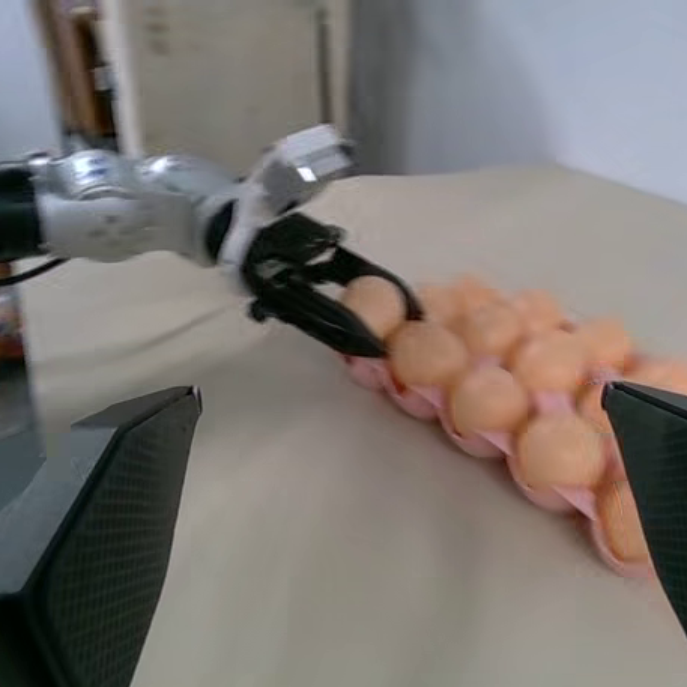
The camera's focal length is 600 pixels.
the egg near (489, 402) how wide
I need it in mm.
39 millimeters

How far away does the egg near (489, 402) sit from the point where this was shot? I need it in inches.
12.1 inches

